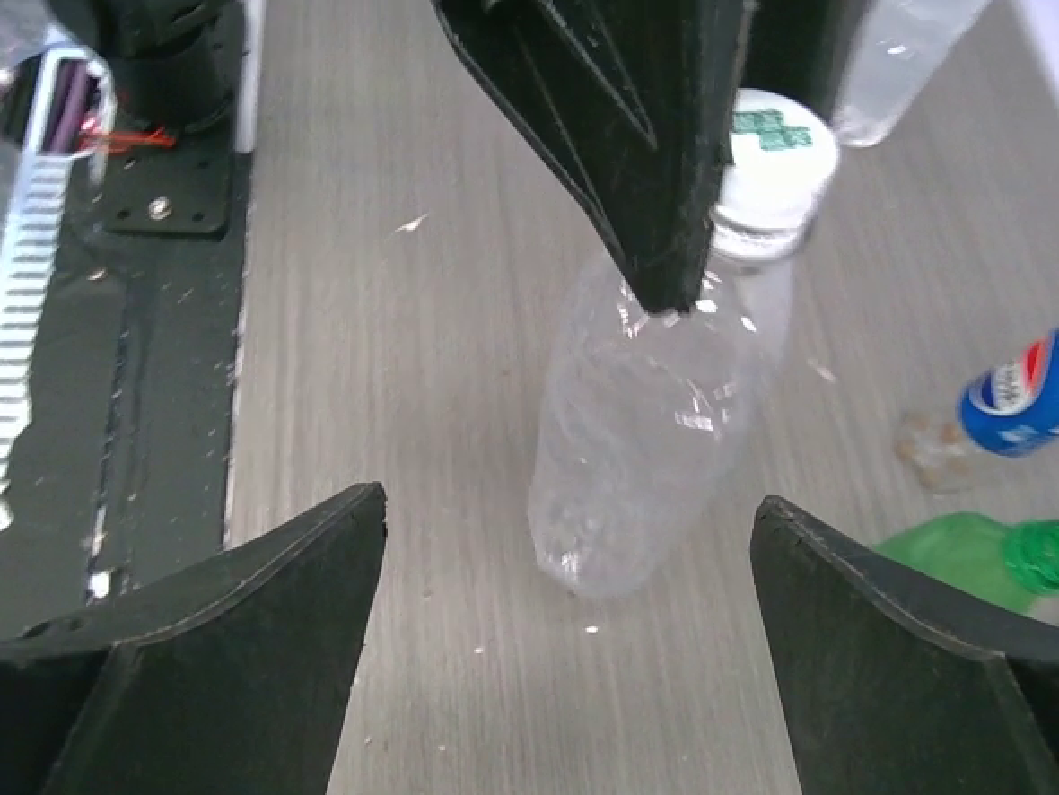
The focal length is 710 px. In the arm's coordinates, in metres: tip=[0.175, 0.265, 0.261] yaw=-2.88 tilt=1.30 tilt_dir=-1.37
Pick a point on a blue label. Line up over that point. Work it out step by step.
Blue label: at (1027, 402)
Spot straight below the gripper: (466, 640)
Offset right in the picture: about 0.274 m
Offset up in the picture: about 0.115 m
Picture right, in the arm's axes = (cos(yaw), sin(yaw)) = (cos(-2.88), sin(-2.88)) = (-0.966, -0.259)
Picture up, in the arm's axes = (-sin(yaw), cos(yaw)) = (0.259, -0.966)
Move = offset right * picture right + offset up * picture up = 0.274 * (-0.966, -0.259) + 0.115 * (0.259, -0.966) = (-0.235, -0.182) m
New position = tip + move = (0.175, 0.265) + (-0.235, -0.182) = (-0.060, 0.083) m
Length of the move = sqrt((-0.235)^2 + (-0.182)^2) = 0.297 m
Lined up to begin with (within 0.02 m)? 0.297 >= 0.02, so no
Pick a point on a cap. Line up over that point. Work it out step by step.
Cap: at (783, 151)
Spot straight below the gripper: (466, 640)
Offset right in the picture: about 0.034 m
Offset up in the picture: about 0.062 m
Picture right, in the arm's axes = (cos(yaw), sin(yaw)) = (cos(-2.88), sin(-2.88)) = (-0.966, -0.259)
Picture up, in the arm's axes = (-sin(yaw), cos(yaw)) = (0.259, -0.966)
Move = offset right * picture right + offset up * picture up = 0.034 * (-0.966, -0.259) + 0.062 * (0.259, -0.966) = (-0.017, -0.069) m
New position = tip + move = (0.175, 0.265) + (-0.017, -0.069) = (0.158, 0.196) m
Length of the move = sqrt((-0.017)^2 + (-0.069)^2) = 0.071 m
Lined up to begin with (within 0.02 m)? 0.071 >= 0.02, so no
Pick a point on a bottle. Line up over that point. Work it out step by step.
Bottle: at (1007, 566)
Spot straight below the gripper: (466, 640)
Offset right in the picture: about 0.214 m
Offset up in the picture: about 0.020 m
Picture right, in the arm's axes = (cos(yaw), sin(yaw)) = (cos(-2.88), sin(-2.88)) = (-0.966, -0.259)
Picture up, in the arm's axes = (-sin(yaw), cos(yaw)) = (0.259, -0.966)
Move = offset right * picture right + offset up * picture up = 0.214 * (-0.966, -0.259) + 0.020 * (0.259, -0.966) = (-0.202, -0.075) m
New position = tip + move = (0.175, 0.265) + (-0.202, -0.075) = (-0.027, 0.190) m
Length of the move = sqrt((-0.202)^2 + (-0.075)^2) = 0.215 m
Lined up to begin with (within 0.02 m)? 0.215 >= 0.02, so no
